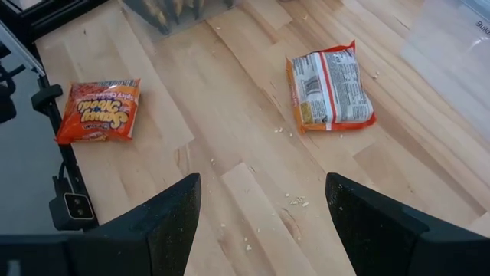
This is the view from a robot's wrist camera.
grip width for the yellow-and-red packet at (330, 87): 10.2 cm
